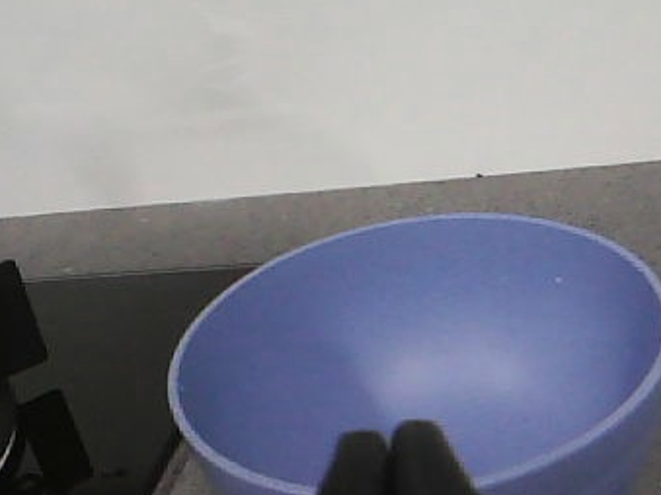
The estimated distance from the surface at (541, 291) to the surface at (174, 18) is 32.2 cm.
The distance from the surface at (626, 359) to the surface at (295, 139) is 32.5 cm.
The distance between the camera and the surface at (507, 277) comes out to 33.5 cm.
Seen from the camera, the surface at (541, 291) lies at a depth of 32.9 cm.
In this photo, of the surface at (348, 258) and the surface at (626, 359), the one closer to the camera is the surface at (626, 359).
